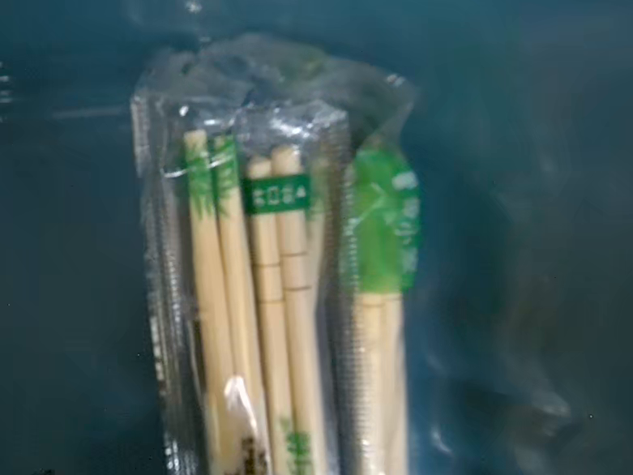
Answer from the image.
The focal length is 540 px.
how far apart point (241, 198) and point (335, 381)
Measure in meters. approximately 0.038 m
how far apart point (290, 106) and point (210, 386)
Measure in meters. approximately 0.048 m
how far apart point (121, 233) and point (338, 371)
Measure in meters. approximately 0.047 m
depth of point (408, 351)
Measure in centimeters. approximately 12.1 cm
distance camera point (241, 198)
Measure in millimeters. approximately 95 mm
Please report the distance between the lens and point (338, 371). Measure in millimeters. approximately 109 mm
